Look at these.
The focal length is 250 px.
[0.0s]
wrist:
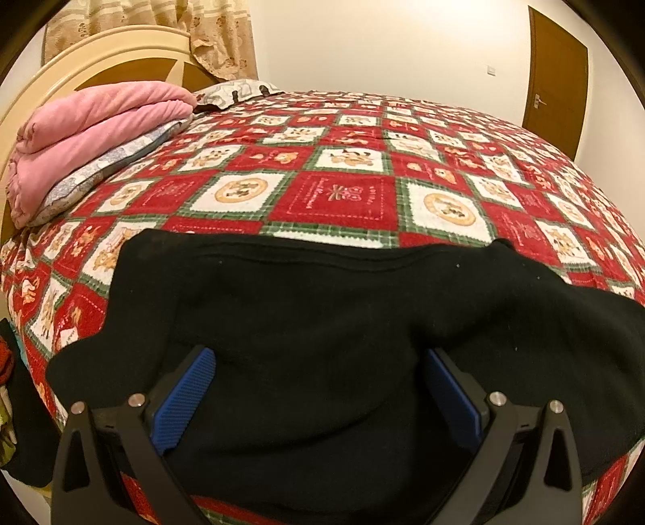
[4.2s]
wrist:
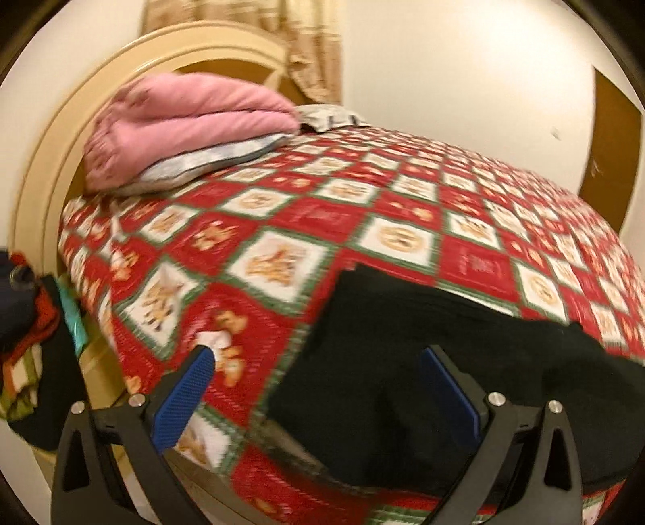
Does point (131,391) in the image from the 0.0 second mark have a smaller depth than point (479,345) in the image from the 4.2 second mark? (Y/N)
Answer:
Y
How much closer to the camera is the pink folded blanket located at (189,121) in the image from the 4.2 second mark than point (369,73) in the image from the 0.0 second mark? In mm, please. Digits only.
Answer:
1157
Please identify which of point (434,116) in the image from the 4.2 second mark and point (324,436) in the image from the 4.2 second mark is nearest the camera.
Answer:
point (324,436) in the image from the 4.2 second mark
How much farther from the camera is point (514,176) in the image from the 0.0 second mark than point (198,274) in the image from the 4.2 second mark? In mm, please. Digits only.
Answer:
71
